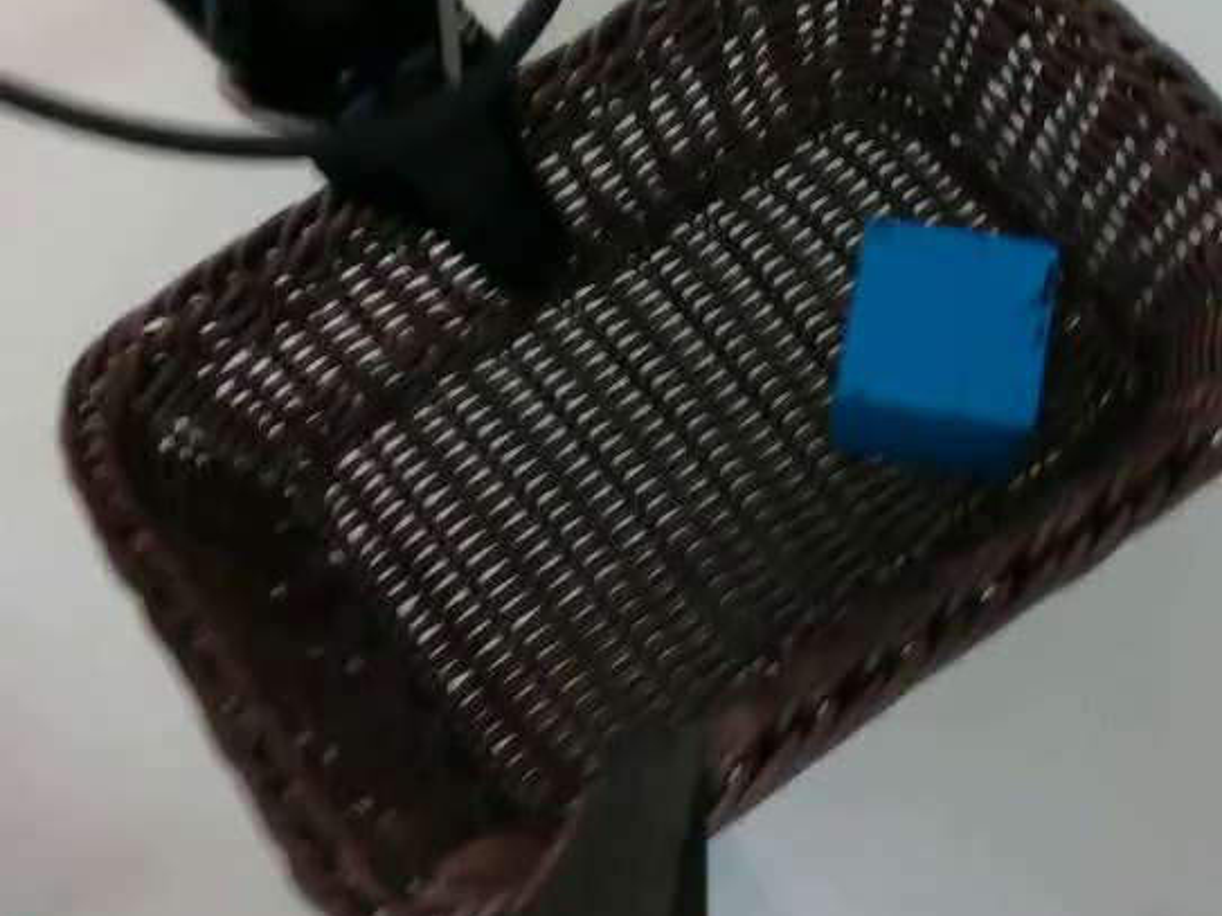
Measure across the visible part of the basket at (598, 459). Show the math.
Actual span: about 30.6 cm
Endpoints: (200, 704), (1207, 87)
Apparent span = sqrt((1207 - 200)^2 + (704 - 87)^2) = 1181 px
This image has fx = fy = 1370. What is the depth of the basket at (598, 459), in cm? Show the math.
Distance = focal length * actual span / apparent span = 1370 * 30.6 / 1181 = 35.5 cm
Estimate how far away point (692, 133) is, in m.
0.462
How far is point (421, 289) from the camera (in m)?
0.459
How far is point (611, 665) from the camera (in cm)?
45.3
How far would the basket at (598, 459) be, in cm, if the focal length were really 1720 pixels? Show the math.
Distance = focal length * actual span / apparent span = 1720 * 30.6 / 1181 = 44.6 cm
